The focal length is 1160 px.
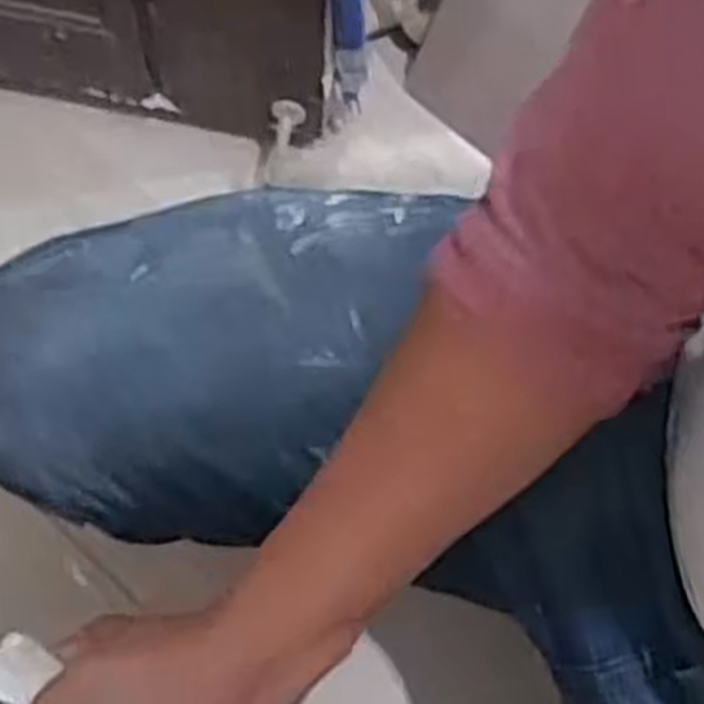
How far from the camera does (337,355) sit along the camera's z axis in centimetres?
53.1

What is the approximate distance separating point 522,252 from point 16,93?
0.611 metres

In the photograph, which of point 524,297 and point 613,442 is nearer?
point 524,297

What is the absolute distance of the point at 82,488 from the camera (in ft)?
1.872

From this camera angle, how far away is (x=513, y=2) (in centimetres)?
80.1

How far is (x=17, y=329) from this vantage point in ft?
1.859

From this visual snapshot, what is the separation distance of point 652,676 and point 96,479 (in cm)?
27.4

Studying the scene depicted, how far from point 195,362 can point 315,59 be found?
1.059 feet

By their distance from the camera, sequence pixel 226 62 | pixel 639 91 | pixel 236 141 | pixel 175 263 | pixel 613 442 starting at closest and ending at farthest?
pixel 639 91, pixel 613 442, pixel 175 263, pixel 226 62, pixel 236 141

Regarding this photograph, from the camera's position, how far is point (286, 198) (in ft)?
1.903

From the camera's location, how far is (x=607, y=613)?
1.658 feet

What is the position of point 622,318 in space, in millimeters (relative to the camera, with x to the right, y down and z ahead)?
(99, -12, 426)

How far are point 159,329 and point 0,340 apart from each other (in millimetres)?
83

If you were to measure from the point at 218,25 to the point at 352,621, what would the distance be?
44.3cm

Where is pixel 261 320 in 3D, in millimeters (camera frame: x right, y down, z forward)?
(-41, -14, 535)

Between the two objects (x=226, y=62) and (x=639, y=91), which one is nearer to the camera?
(x=639, y=91)

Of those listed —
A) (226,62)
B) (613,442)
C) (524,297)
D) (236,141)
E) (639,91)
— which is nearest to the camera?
(639,91)

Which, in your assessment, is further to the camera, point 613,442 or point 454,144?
point 454,144

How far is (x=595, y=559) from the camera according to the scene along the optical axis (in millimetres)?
505

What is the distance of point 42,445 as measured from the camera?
1.865 ft

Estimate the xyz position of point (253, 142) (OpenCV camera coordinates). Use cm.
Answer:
(-7.6, -16.3, 91.2)

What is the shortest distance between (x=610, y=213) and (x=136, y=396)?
0.827 feet

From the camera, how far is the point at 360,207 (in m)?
0.570
